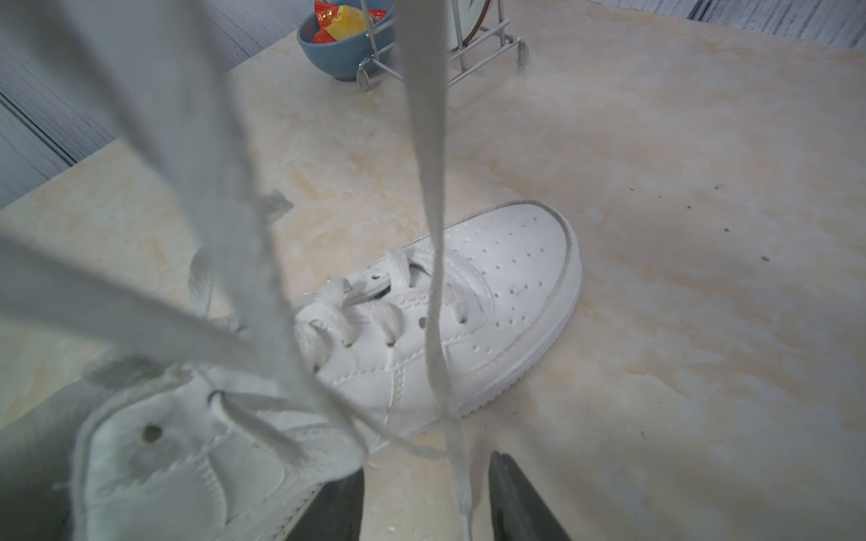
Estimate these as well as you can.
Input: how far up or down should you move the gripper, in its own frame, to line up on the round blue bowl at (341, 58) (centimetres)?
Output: Move 14.7 centimetres up.
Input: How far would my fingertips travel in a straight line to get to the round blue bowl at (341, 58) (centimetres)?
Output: Something like 36.5 centimetres.
